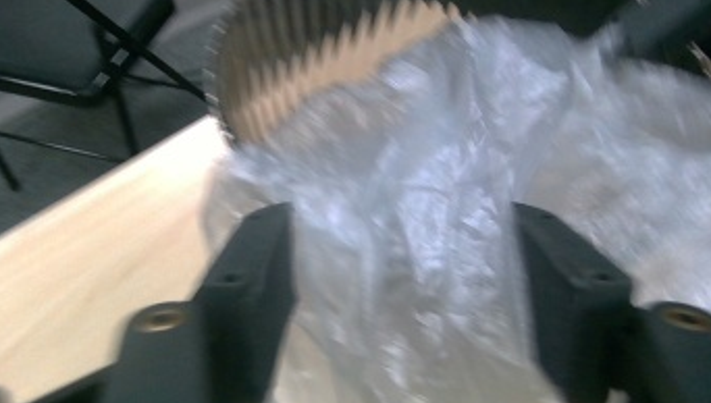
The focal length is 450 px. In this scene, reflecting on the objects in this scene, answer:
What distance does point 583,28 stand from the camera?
24.3 cm

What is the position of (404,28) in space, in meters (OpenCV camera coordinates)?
(0.030, -0.105, 0.275)

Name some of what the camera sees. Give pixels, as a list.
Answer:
- bag [454,169]

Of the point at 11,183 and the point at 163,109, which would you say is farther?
the point at 163,109

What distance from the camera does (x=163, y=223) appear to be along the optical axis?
426 millimetres

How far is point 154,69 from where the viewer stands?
1531 millimetres

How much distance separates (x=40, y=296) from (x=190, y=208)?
0.143m

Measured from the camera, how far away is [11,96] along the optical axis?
140.5 centimetres

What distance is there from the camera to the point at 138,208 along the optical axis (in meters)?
0.434

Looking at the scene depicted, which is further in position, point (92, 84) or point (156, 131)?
point (156, 131)

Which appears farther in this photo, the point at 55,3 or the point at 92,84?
the point at 55,3

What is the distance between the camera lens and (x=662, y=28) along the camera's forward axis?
0.547 ft

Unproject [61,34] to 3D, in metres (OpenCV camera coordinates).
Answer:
(-0.622, -0.354, 0.950)

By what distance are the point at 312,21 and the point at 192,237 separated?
25.0 cm

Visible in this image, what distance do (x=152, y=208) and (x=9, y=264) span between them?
12.8 cm

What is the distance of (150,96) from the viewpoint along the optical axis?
1.439 meters

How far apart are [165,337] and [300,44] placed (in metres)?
0.215

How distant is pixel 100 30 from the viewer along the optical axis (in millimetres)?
840
